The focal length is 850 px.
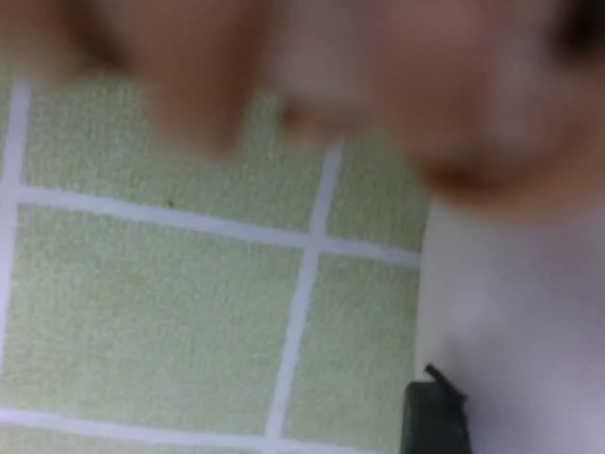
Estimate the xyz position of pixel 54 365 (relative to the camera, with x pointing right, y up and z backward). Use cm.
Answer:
(-4.1, -2.3, -14.0)

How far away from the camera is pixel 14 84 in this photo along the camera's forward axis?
0.120 metres

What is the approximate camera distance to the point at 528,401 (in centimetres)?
10.8

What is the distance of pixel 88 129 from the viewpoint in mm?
125

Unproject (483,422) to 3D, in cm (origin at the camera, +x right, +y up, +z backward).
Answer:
(2.2, -2.4, -10.3)

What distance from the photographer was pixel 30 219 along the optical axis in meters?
0.128

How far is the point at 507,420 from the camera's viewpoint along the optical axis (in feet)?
0.356

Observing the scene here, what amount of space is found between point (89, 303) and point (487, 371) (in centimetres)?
6.4

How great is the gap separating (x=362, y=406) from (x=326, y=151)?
0.046 m

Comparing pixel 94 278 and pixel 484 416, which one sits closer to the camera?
pixel 484 416

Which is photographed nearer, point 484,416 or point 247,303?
point 484,416

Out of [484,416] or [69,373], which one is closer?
[484,416]

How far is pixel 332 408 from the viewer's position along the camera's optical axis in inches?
5.79

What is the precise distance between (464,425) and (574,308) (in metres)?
0.022

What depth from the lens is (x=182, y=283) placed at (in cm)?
13.7

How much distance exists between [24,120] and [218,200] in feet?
0.101

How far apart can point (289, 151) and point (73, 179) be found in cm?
3.3

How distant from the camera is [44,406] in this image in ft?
0.467

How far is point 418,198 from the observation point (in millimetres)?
140

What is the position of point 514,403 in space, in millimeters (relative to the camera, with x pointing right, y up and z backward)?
(27, -23, -109)
